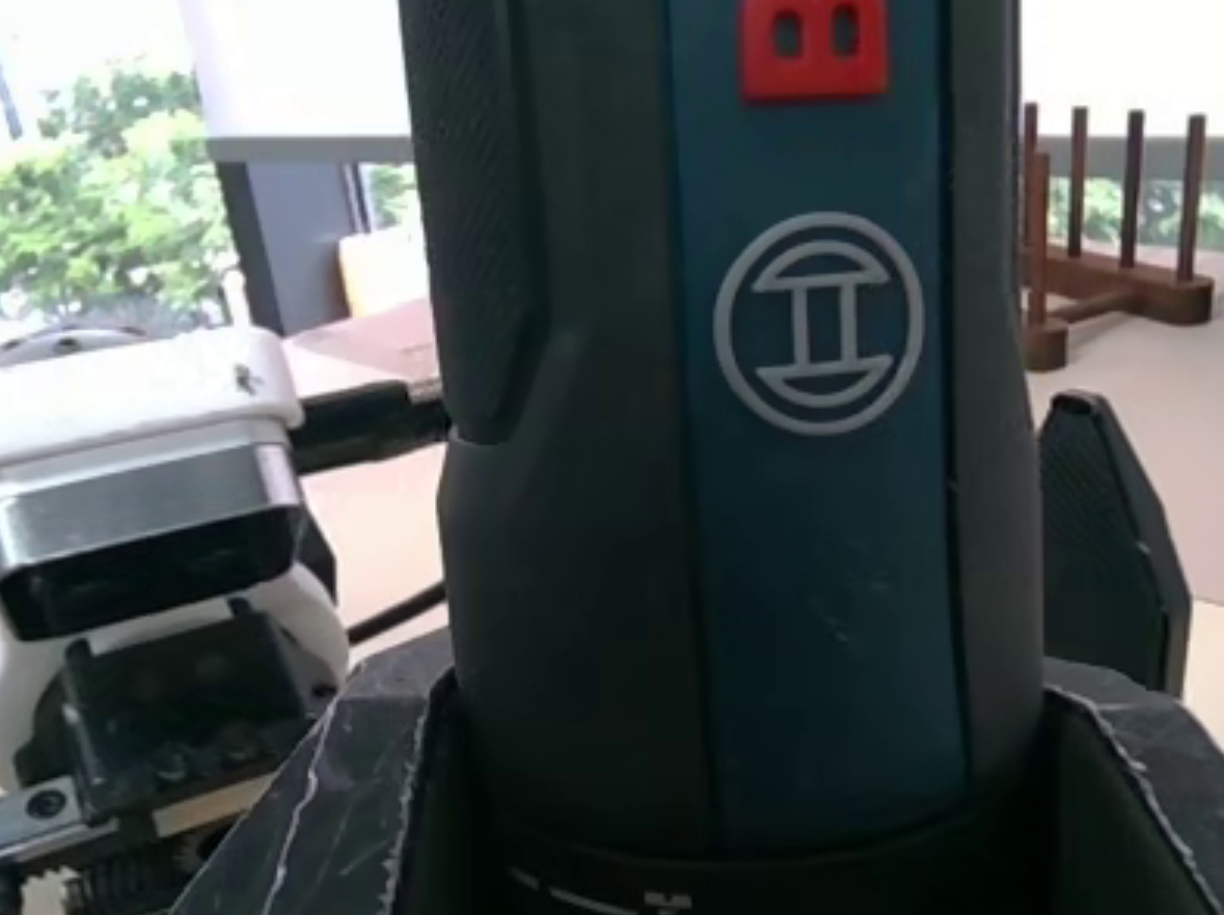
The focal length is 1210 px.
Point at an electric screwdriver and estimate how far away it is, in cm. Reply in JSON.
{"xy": [705, 20], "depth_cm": 6.2}
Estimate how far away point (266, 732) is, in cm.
18.2
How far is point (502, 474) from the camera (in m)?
0.07
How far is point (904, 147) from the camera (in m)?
0.07
